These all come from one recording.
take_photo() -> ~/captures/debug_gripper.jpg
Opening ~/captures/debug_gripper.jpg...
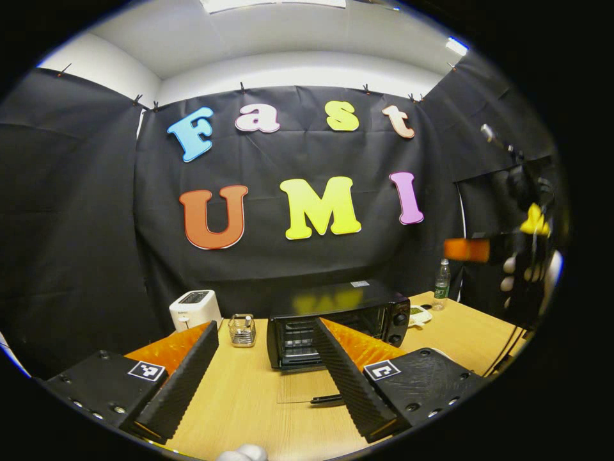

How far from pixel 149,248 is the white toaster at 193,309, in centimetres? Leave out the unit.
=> 48.0
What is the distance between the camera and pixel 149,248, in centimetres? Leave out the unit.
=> 70.2
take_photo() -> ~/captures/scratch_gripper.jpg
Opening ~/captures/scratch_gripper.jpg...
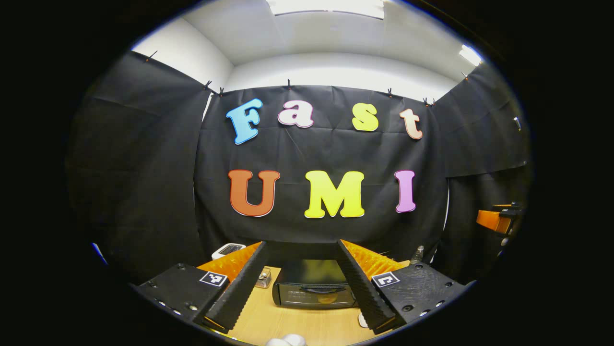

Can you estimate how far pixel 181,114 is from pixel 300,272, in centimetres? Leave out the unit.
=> 107.4
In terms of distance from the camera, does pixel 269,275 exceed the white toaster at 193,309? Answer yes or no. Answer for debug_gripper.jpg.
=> Yes
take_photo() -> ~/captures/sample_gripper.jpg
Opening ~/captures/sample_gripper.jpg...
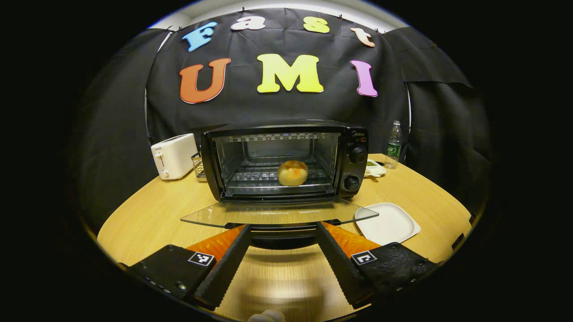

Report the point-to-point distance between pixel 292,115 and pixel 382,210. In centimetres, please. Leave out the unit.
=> 56.2
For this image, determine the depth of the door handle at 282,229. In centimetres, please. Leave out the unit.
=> 13.6
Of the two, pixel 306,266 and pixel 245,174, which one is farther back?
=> pixel 245,174
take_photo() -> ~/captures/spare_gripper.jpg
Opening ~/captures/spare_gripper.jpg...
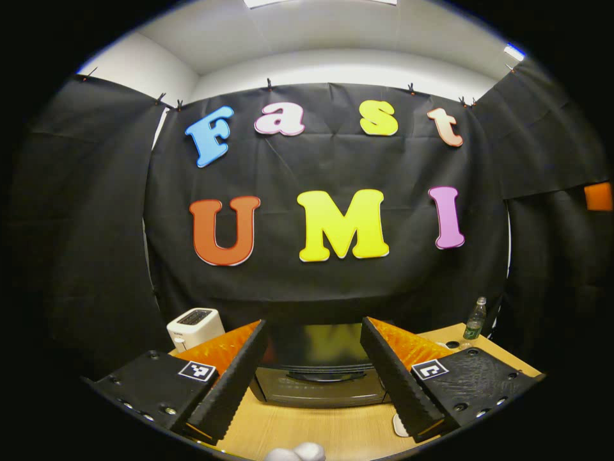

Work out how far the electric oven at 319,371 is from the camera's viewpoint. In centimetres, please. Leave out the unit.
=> 26.6
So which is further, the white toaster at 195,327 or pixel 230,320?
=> pixel 230,320
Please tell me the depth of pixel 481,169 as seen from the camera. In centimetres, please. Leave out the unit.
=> 61.7
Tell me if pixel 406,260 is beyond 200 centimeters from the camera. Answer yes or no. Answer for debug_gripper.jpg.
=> No
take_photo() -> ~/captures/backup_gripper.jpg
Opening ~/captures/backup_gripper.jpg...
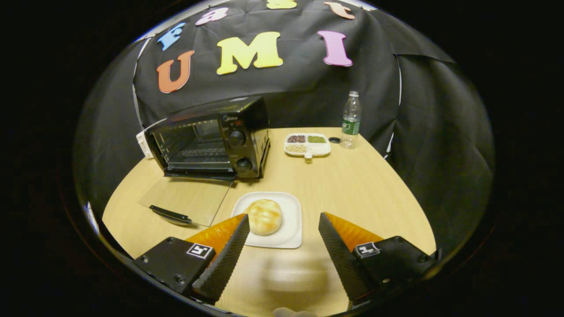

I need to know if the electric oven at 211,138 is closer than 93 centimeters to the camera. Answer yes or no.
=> Yes
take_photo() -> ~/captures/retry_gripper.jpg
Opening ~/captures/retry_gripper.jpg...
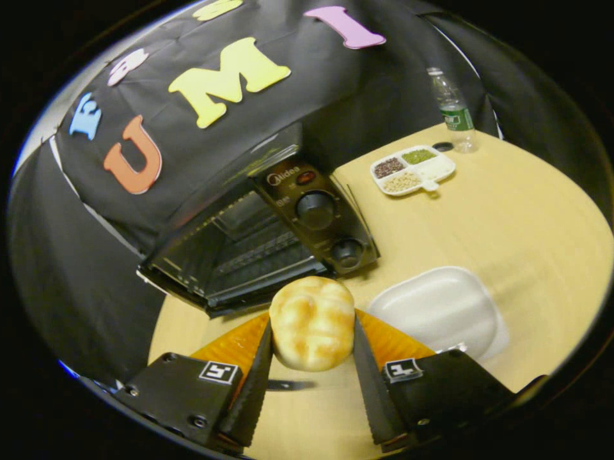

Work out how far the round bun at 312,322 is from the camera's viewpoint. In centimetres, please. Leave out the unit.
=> 11.3
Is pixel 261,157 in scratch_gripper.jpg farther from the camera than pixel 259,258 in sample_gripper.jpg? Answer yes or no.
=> Yes
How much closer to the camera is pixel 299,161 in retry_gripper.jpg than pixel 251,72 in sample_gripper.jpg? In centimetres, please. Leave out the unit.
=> 36.2
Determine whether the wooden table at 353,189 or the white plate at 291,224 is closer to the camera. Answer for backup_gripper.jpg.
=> white plate
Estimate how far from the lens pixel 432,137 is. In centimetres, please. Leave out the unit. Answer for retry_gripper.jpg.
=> 42.3
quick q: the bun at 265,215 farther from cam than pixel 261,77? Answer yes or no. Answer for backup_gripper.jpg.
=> No
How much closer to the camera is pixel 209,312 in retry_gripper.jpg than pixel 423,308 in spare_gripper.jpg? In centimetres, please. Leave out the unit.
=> 34.8
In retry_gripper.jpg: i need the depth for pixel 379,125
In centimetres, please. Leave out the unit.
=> 55.5
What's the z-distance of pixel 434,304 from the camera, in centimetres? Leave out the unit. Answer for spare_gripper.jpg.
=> 66.1
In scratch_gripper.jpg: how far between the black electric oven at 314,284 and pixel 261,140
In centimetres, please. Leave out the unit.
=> 81.1
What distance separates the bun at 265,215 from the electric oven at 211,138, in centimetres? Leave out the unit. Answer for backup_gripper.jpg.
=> 42.5
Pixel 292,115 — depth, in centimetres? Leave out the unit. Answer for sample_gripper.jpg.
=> 62.5
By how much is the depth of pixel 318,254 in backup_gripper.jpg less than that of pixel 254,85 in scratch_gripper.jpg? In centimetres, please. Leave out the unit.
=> 80.8
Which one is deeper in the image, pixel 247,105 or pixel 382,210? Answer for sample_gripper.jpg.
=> pixel 247,105
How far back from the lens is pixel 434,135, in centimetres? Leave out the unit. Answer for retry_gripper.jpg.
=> 42.8
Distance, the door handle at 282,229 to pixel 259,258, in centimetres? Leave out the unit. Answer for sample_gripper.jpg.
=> 10.6
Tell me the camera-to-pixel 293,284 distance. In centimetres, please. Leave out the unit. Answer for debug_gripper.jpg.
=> 79.2
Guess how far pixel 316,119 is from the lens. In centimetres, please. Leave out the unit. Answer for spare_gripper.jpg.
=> 73.4
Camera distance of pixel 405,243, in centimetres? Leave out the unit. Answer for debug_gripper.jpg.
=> 88.4
